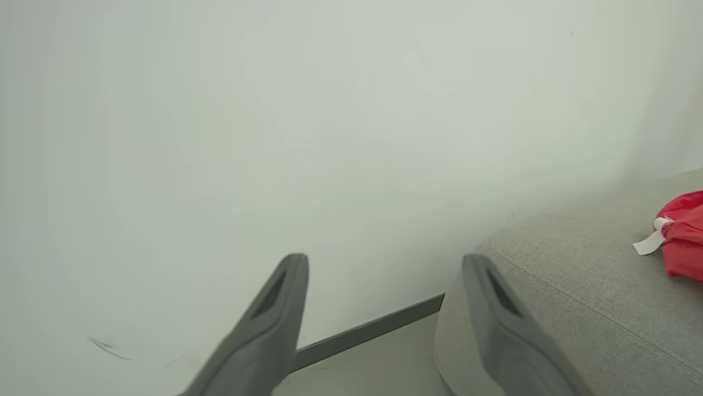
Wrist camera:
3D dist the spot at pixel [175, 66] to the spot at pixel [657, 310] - 0.600 m
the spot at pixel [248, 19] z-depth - 0.516 m
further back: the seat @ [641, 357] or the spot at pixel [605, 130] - the spot at pixel [605, 130]
